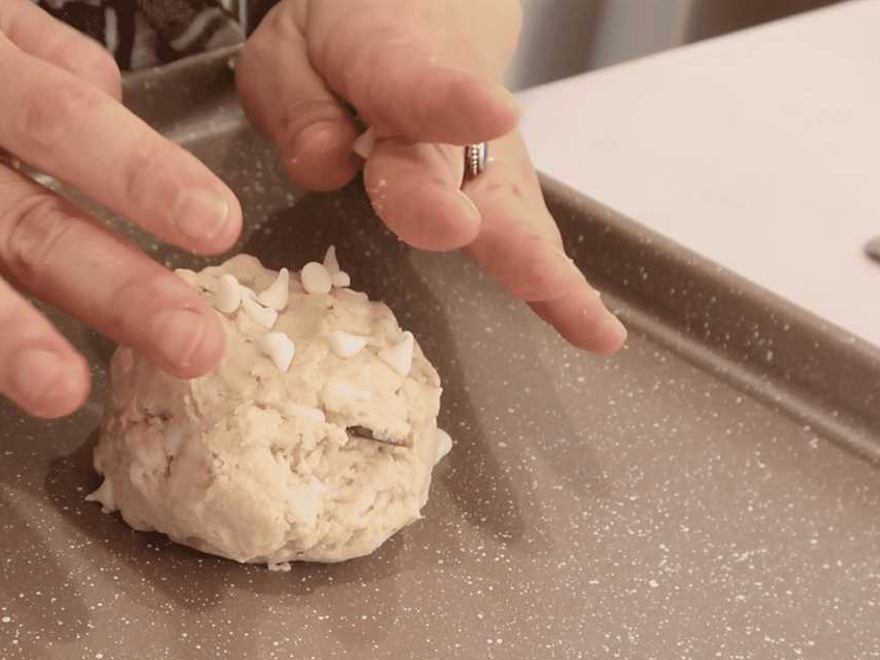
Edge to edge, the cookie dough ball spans 8.8 centimeters.
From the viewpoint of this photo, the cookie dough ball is 43.9 centimeters away.
